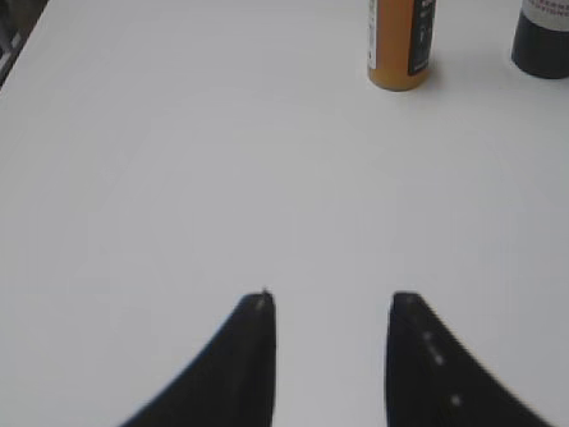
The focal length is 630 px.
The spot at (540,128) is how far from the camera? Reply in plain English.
The spot at (540,128) sits about 0.463 m away.
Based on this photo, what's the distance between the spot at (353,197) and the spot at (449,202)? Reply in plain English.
My estimate is 0.065 m.
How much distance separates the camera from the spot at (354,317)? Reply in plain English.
That's 0.367 m.
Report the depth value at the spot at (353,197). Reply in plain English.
Depth: 0.427 m.
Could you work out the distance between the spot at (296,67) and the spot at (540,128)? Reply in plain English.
roughly 0.202 m
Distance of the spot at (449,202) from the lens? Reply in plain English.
The spot at (449,202) sits about 0.420 m away.
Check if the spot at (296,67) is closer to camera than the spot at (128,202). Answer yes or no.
no
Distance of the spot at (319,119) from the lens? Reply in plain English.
Depth: 0.479 m.
